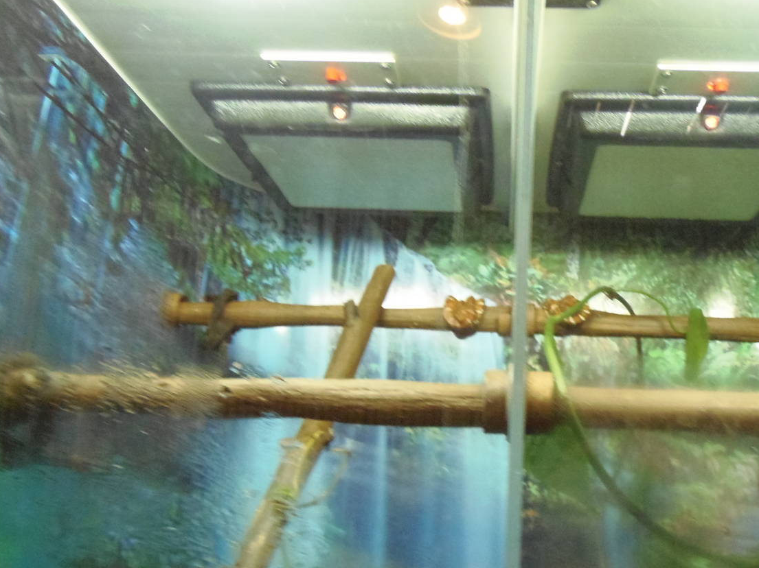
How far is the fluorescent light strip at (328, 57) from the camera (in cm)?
79.6
